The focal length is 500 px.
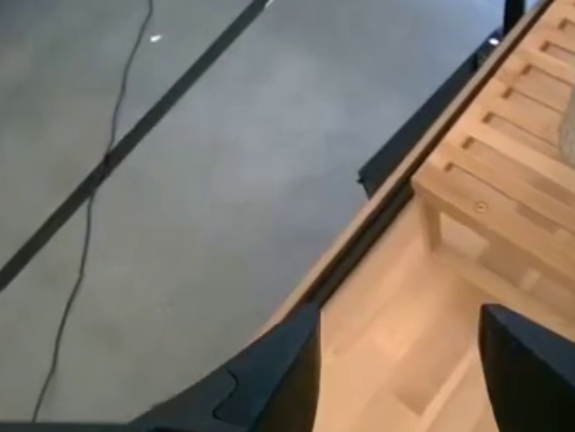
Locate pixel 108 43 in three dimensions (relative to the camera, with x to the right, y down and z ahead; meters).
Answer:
(-0.721, -0.700, 2.173)

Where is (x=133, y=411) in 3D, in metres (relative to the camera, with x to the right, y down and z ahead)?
(-0.441, 0.566, 1.483)

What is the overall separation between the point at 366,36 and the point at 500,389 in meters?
1.861

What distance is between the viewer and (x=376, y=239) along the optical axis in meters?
0.544

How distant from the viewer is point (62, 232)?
72.25 inches

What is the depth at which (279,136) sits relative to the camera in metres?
1.730

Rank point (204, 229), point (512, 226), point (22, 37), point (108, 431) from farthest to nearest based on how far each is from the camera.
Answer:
point (22, 37), point (204, 229), point (512, 226), point (108, 431)

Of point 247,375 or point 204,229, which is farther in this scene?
point 204,229

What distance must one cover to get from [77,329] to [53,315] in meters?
0.113

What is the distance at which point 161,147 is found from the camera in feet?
6.125

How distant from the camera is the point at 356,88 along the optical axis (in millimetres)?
1718

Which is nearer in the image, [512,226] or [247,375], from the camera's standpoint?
[247,375]

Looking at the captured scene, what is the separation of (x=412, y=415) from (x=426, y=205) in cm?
20.9

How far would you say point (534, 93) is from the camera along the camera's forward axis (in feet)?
1.226

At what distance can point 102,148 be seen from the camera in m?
1.943

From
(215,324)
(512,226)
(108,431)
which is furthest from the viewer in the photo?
(215,324)

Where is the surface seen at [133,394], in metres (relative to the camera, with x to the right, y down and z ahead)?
(-0.446, 0.523, 1.504)

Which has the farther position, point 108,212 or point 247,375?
point 108,212

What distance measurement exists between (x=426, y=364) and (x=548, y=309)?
13.2cm

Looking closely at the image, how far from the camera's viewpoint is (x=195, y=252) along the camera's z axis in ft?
5.393

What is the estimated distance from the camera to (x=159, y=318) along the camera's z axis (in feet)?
5.194

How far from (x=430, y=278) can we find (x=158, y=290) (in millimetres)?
1257

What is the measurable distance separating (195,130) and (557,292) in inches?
61.31
